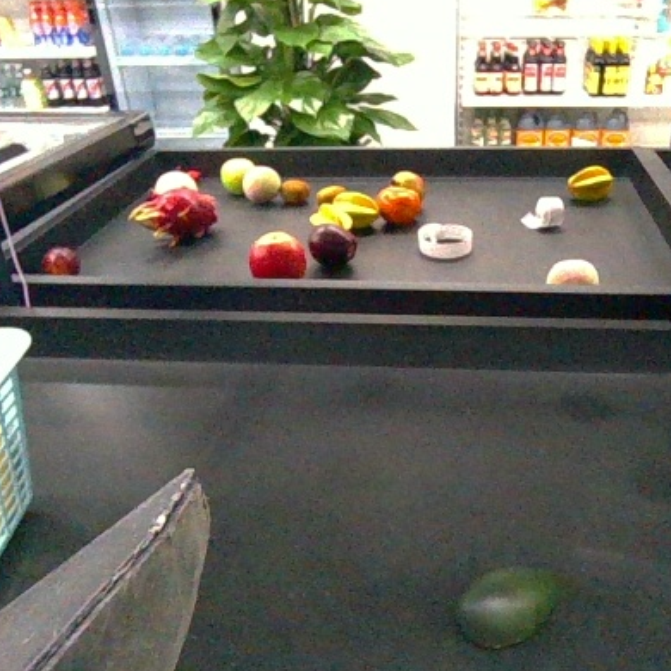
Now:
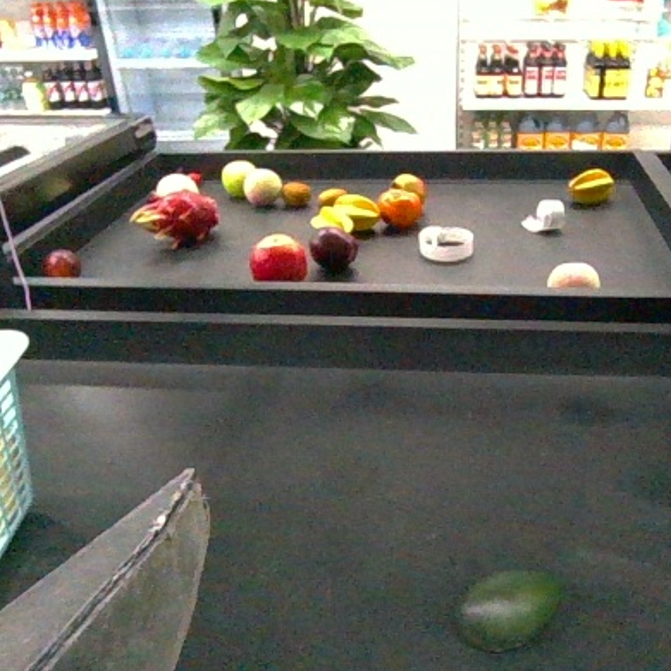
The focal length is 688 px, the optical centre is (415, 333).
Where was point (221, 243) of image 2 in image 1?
[219, 240]
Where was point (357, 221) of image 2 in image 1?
[355, 218]
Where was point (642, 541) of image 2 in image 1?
[641, 538]
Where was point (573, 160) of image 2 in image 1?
[573, 157]
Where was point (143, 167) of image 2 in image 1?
[141, 165]
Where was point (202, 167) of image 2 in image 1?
[200, 165]
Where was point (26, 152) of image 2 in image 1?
[25, 149]
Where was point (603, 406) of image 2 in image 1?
[602, 404]
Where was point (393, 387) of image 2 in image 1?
[392, 385]
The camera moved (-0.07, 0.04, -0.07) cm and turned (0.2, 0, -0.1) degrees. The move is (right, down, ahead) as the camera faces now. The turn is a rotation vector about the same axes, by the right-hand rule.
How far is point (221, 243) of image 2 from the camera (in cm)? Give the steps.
Match in image 1: (219, 240)
Lens distortion: small
Without the rotation = (219, 240) rotated by (-0.2, 0, 0.1) degrees = (219, 242)
Disparity in x = 219 − 221 = -2 px, too small to triangulate
Depth by eye ≈ 130.8 cm
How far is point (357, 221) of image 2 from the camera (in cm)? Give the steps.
Match in image 1: (355, 218)
Lens distortion: small
Without the rotation = (355, 218) rotated by (-0.2, 0, 0.1) degrees = (355, 220)
Disparity in x = 355 − 357 = -2 px, too small to triangulate
Depth by eye ≈ 132.4 cm
